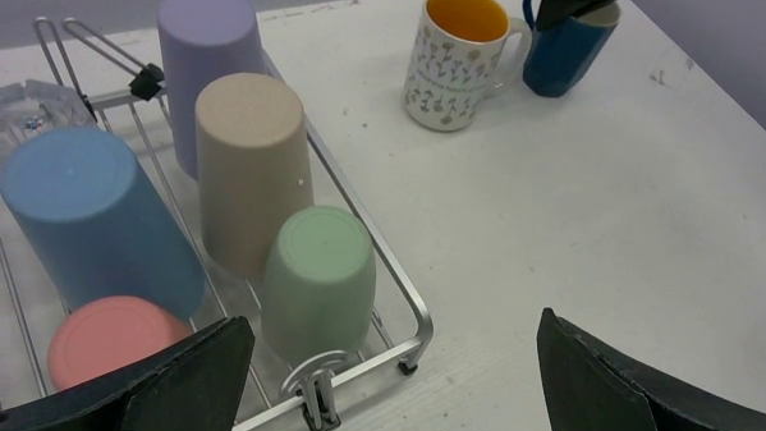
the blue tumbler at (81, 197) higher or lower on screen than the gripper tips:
higher
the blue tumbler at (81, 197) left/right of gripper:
left
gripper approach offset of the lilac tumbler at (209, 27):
238 millimetres
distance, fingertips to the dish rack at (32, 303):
360 millimetres
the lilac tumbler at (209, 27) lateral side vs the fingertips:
left
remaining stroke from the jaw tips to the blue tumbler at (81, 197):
103 millimetres
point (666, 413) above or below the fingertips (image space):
below
